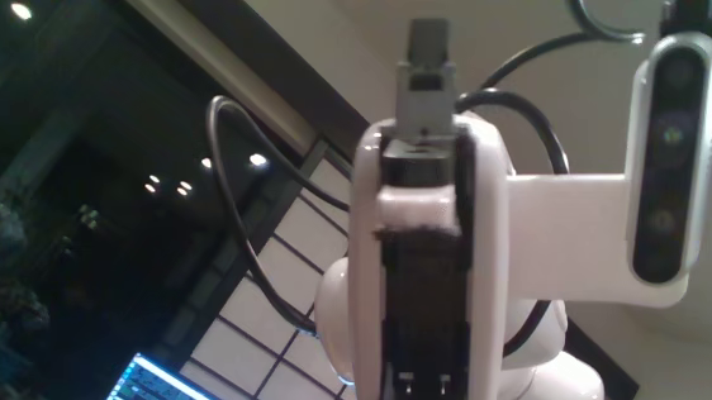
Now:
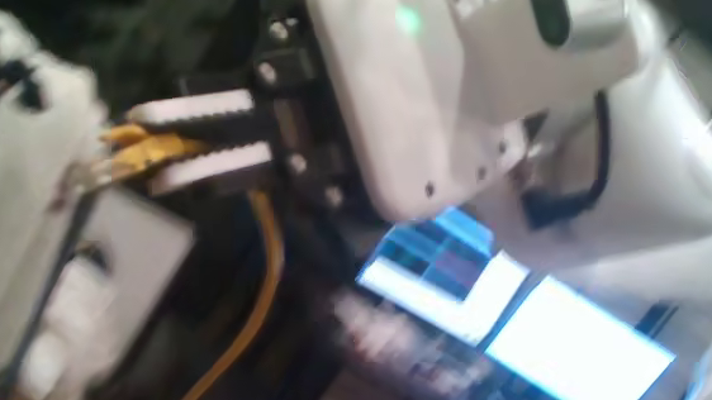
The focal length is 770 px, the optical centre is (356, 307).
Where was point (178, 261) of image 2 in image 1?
out of view
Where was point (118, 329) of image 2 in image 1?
out of view
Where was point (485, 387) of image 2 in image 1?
out of view
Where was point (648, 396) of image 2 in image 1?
out of view
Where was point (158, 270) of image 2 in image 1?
out of view
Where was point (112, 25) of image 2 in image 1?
out of view
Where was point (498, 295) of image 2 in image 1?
out of view
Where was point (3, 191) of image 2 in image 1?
out of view
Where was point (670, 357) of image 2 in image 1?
out of view
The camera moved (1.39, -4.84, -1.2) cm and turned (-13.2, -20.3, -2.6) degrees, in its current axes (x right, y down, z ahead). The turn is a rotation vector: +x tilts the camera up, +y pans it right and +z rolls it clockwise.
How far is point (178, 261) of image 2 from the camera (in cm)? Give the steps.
In image 1: out of view, so can't triangulate
Depth ≈ 203.5 cm
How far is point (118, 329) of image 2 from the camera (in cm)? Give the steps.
In image 1: out of view, so can't triangulate
Depth ≈ 205.8 cm
